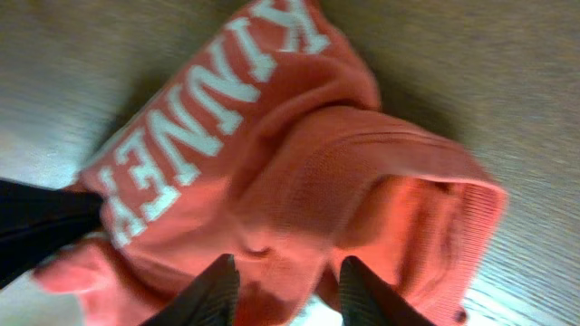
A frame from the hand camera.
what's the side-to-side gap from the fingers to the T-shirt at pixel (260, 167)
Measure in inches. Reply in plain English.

The TCP must translate sideways to align with the T-shirt, by 0.4 inches to the left.

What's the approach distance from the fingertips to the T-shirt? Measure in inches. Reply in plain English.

Along the tool axis, the T-shirt sits beyond the tool tip by 1.4 inches.

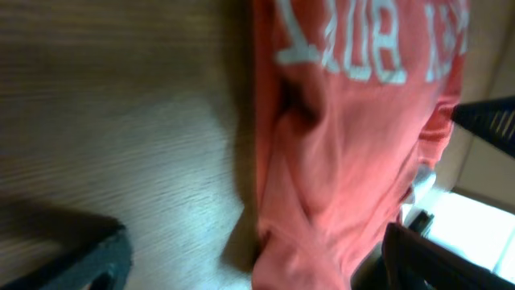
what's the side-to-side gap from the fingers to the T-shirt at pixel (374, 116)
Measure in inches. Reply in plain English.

The TCP must translate sideways to align with the T-shirt, by 2.6 inches to the right.

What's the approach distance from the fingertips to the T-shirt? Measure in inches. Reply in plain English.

Along the tool axis, the T-shirt sits beyond the tool tip by 2.7 inches.

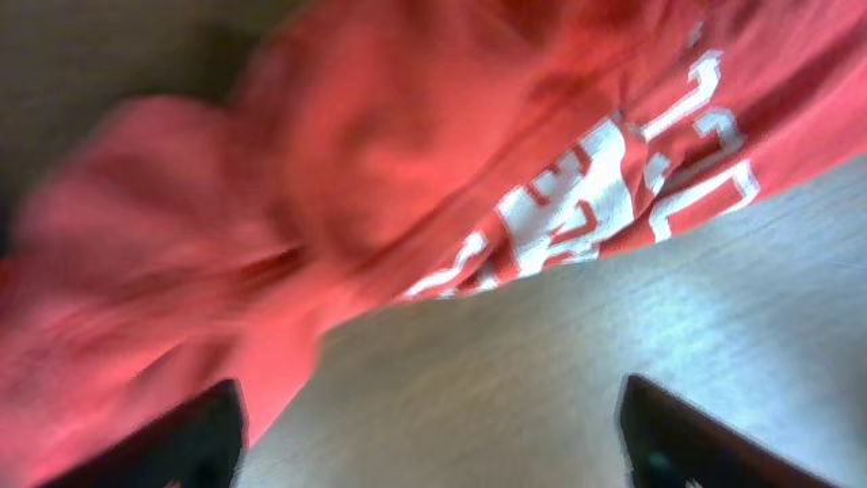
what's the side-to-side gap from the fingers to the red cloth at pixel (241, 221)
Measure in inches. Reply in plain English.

The TCP must translate sideways to align with the red cloth, by 2.8 inches to the left.

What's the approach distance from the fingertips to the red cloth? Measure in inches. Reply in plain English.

Along the tool axis, the red cloth sits beyond the tool tip by 3.2 inches.

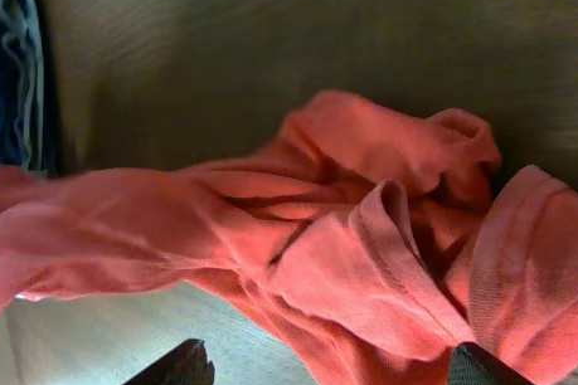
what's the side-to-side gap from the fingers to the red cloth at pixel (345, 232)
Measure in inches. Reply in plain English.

The TCP must translate sideways to align with the red cloth, by 0.2 inches to the right.

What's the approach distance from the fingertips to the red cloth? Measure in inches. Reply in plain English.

Along the tool axis, the red cloth sits beyond the tool tip by 2.2 inches.

